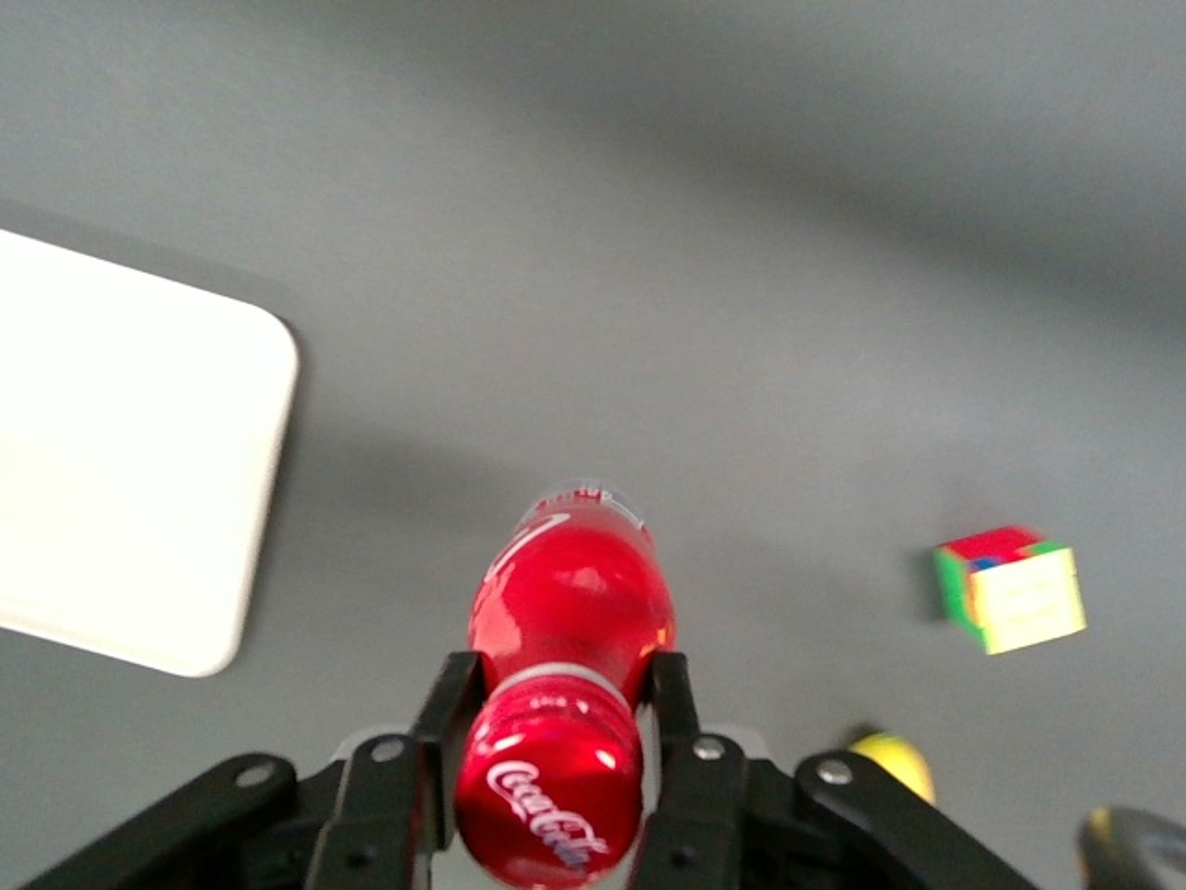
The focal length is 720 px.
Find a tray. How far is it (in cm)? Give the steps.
Position in the image: (132, 481)
Edges: (75, 646), (155, 278)
Size in the image = √((155 − 75)² + (646 − 278)²) = 377 px
Actual size ≈ 27.0 cm
Distance = focal length × actual size ÷ size in the image = 720 × 27.0 ÷ 377 = 51.6 cm
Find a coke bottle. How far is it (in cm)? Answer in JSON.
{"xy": [566, 640], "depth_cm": 14.8}
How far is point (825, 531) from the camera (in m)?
0.498
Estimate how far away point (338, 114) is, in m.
0.452
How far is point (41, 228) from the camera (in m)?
0.463
